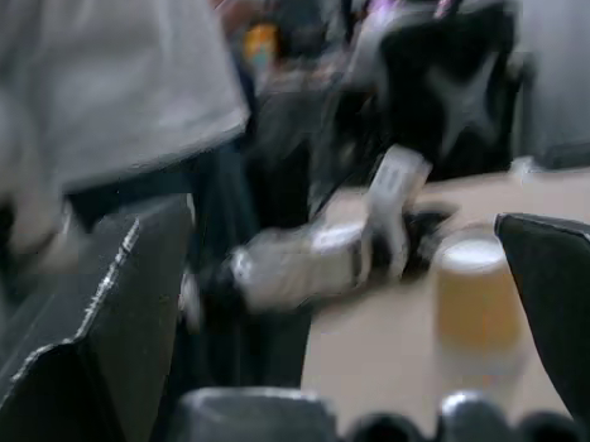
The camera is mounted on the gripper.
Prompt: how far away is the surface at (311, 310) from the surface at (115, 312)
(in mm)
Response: 424 millimeters

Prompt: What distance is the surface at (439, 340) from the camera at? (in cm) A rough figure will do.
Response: 42 centimeters

